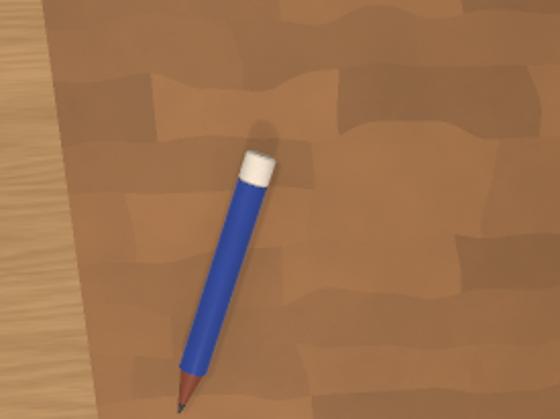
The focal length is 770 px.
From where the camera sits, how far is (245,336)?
1.306 feet

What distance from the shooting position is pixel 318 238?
1.273 feet

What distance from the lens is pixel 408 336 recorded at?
1.299 ft

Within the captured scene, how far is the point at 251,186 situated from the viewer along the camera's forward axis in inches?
14.53

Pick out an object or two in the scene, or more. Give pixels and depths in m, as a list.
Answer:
- marker [225, 271]: 0.377 m

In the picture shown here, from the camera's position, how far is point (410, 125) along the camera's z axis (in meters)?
0.377

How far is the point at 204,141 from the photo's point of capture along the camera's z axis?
38.1 cm
